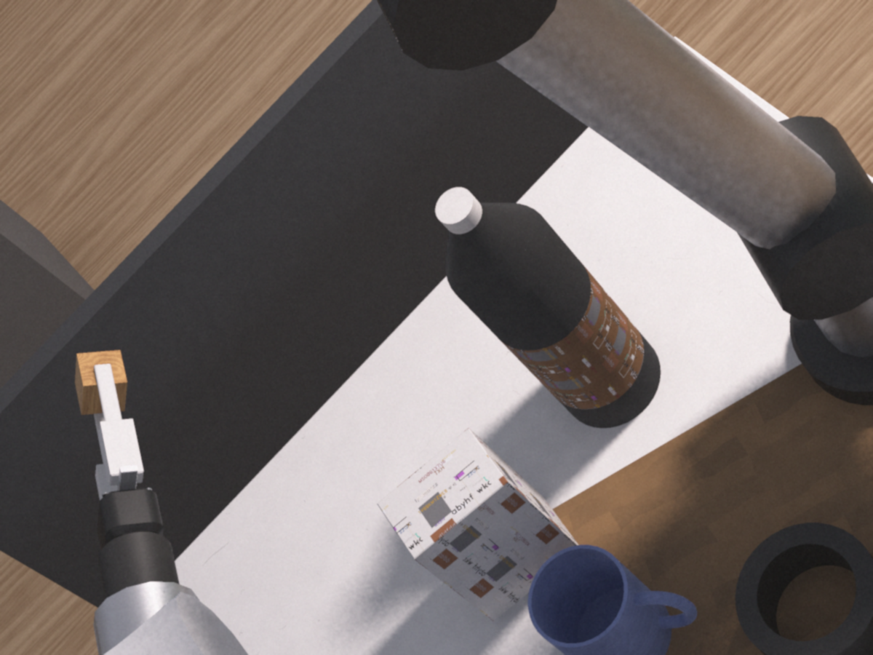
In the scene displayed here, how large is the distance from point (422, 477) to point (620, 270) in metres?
0.299

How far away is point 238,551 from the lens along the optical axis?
1.930 meters

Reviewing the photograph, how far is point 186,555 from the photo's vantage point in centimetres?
195.3

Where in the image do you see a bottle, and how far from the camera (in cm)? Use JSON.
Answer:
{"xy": [547, 309], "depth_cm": 165.4}

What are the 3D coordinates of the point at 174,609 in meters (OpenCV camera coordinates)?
(-0.177, 0.191, 1.486)

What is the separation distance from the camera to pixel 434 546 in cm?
167.2

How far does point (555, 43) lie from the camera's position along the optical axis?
50.99 inches

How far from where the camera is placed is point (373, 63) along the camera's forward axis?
1.931m

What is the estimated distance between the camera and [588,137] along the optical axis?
77.08 inches

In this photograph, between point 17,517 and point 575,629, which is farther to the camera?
point 17,517

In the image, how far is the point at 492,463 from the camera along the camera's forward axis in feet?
5.496

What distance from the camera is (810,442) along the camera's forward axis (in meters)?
1.733

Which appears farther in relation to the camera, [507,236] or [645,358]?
[645,358]

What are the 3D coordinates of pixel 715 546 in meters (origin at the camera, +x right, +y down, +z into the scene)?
(0.220, 0.172, 1.730)

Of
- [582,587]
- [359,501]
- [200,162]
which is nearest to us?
[582,587]

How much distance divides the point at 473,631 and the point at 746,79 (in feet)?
3.897

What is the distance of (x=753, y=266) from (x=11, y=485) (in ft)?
2.236

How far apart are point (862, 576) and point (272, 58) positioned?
1.729 metres
